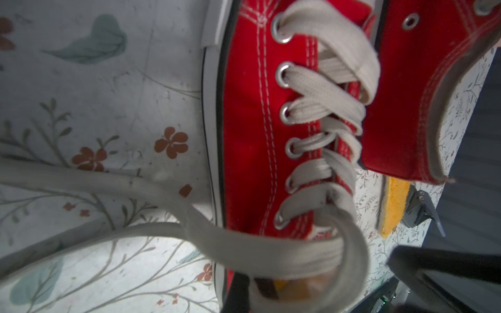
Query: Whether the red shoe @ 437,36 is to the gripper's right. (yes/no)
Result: yes
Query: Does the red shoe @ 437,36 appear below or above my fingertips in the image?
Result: above
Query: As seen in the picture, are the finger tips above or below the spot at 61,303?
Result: above
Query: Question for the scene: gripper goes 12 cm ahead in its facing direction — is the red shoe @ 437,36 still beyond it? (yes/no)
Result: no
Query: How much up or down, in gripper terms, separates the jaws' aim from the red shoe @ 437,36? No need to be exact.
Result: up: 10 cm
